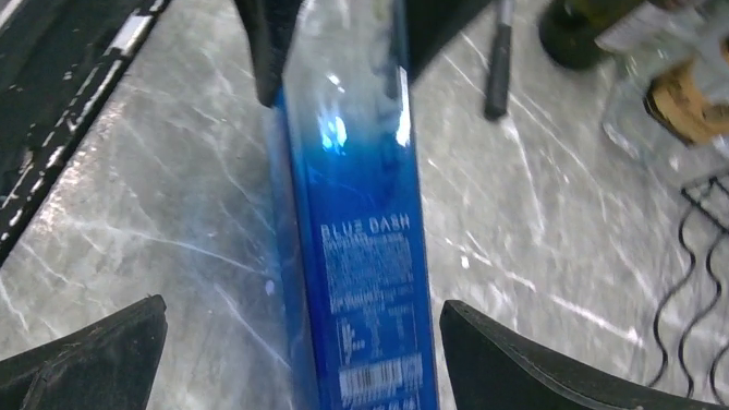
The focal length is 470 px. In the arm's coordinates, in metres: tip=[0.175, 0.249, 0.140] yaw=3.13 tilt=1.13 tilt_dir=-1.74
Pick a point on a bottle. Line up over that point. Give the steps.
Bottle: at (349, 224)
Where the gripper would land: (233, 336)
Gap right in the image ≈ 0.029 m
Gap up in the image ≈ 0.039 m
Image right, in the arm's axes = (cos(yaw), sin(yaw)) = (cos(3.13), sin(3.13)) = (-1.000, 0.012)
Image up, in the arm's axes = (-sin(yaw), cos(yaw)) = (-0.012, -1.000)
Move = gap right * image right + gap up * image up = 0.029 * (-1.000, 0.012) + 0.039 * (-0.012, -1.000) = (-0.029, -0.039) m
Goal = tip + move = (0.175, 0.249) + (-0.029, -0.039) = (0.146, 0.210) m
Length of the move = sqrt((-0.029)^2 + (-0.039)^2) = 0.049 m
Lined up to begin with (within 0.02 m)? 0.049 >= 0.02, so no
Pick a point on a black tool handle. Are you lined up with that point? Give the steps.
Black tool handle: at (500, 59)
Where the gripper would land: (233, 336)
Gap right in the image ≈ 0.198 m
Gap up in the image ≈ 0.220 m
Image right, in the arm's axes = (cos(yaw), sin(yaw)) = (cos(3.13), sin(3.13)) = (-1.000, 0.012)
Image up, in the arm's axes = (-sin(yaw), cos(yaw)) = (-0.012, -1.000)
Move = gap right * image right + gap up * image up = 0.198 * (-1.000, 0.012) + 0.220 * (-0.012, -1.000) = (-0.201, -0.218) m
Goal = tip + move = (0.175, 0.249) + (-0.201, -0.218) = (-0.026, 0.031) m
Length of the move = sqrt((-0.201)^2 + (-0.218)^2) = 0.297 m
Lined up (within 0.02 m)? 0.297 >= 0.02, so no
